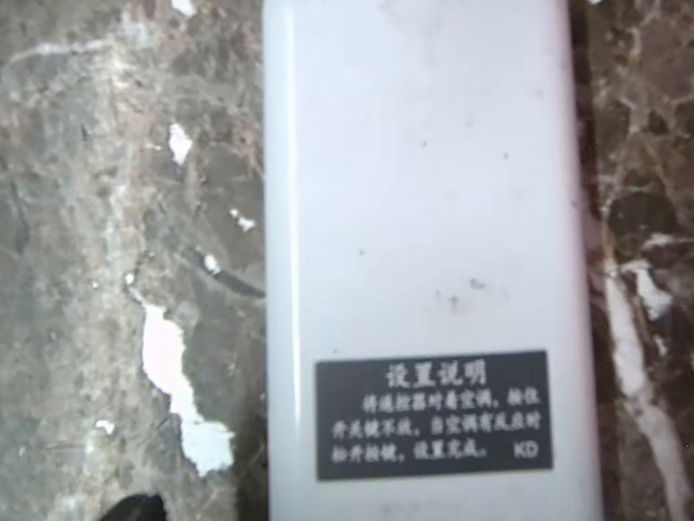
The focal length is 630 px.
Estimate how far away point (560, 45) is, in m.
0.11
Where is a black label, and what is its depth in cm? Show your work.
Pixel: (411, 417)
Opposite edges: (317, 421), (550, 410)
Apparent size = √((550 - 317)² + (421 - 410)²) = 233 px
True size ≈ 3.7 cm
Distance = focal length · true size / apparent size = 630 · 3.7 / 233 = 10.0 cm
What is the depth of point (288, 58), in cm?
10.6
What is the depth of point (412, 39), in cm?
10.7
